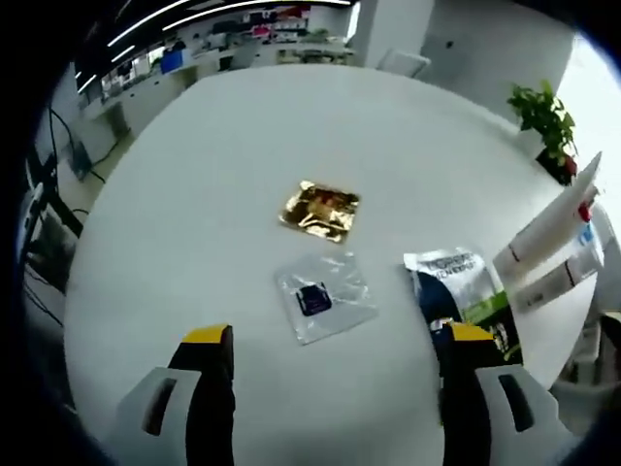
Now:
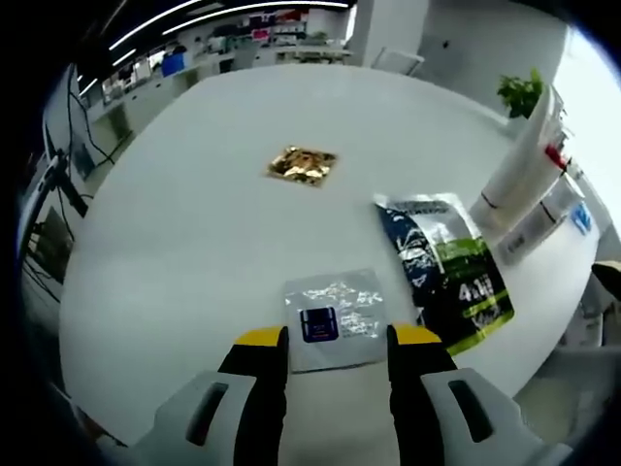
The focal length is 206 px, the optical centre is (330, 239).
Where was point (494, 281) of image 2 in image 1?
[509, 335]
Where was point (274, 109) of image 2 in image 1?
[279, 124]
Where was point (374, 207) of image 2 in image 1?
[404, 270]
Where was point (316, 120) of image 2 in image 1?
[330, 142]
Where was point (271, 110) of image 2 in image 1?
[276, 125]
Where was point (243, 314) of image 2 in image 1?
[275, 399]
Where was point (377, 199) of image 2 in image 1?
[408, 260]
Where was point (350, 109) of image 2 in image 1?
[366, 126]
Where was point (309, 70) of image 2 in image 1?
[313, 73]
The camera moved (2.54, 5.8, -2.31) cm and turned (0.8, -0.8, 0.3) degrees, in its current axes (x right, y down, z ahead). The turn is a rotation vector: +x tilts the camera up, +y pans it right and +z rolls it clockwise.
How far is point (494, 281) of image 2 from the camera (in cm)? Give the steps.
Match in image 1: (509, 335)
Lens distortion: too large to triangulate
Depth by eye ≈ 15.2 cm
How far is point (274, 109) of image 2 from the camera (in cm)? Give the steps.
Match in image 1: (279, 124)
Lens distortion: too large to triangulate
Depth by eye ≈ 31.1 cm
